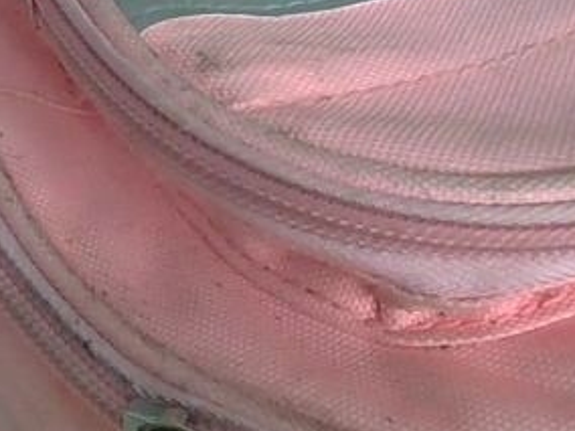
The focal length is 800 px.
| the spot at (108, 330) distance from lens | 3.7 inches |
| the spot at (326, 401) distance from viewpoint | 3.7 inches |
| the spot at (41, 328) camera range | 3.8 inches |
| camera depth of the spot at (339, 395) | 3.8 inches |
| est. distance the spot at (41, 328) to the spot at (233, 381) | 1.0 inches |
| range to the spot at (225, 336) | 3.8 inches |
| the spot at (300, 371) to the spot at (339, 395) dist | 0.2 inches |
| 3D distance between the spot at (108, 330) and the spot at (225, 336) | 0.6 inches |
